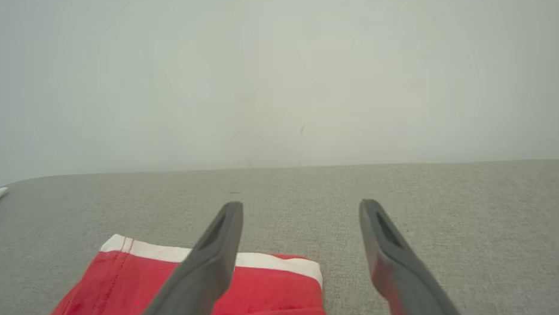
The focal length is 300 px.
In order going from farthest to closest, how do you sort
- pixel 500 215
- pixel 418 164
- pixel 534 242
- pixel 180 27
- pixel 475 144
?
pixel 180 27 > pixel 475 144 > pixel 418 164 > pixel 500 215 > pixel 534 242

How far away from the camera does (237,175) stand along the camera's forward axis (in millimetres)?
426

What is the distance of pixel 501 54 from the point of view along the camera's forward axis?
42.9 cm

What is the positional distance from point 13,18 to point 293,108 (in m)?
0.565

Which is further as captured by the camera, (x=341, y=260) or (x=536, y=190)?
(x=536, y=190)

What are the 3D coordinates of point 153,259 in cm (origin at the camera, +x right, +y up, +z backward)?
(-8.7, -7.1, -20.4)

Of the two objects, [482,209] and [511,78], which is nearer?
[482,209]

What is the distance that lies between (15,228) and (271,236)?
34.2 centimetres

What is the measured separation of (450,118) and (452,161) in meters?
0.080

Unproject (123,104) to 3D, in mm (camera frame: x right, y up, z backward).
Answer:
(-311, 103, -641)

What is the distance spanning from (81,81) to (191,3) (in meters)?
0.296

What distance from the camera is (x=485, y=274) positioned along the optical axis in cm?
19.2

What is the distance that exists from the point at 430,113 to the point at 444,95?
1.35 inches

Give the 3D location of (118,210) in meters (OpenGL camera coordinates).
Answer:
(-0.199, -0.066, -0.378)

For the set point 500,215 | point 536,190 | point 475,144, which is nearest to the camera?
point 500,215

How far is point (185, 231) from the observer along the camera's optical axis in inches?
12.15

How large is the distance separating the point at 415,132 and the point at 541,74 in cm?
20.1

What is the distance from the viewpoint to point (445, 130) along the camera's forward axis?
0.492 metres

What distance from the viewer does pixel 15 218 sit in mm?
410

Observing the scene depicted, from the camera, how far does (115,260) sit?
202mm

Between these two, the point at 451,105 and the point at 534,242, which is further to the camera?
the point at 451,105

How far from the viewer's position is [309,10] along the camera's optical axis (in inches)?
19.02

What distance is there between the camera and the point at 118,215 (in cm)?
36.6
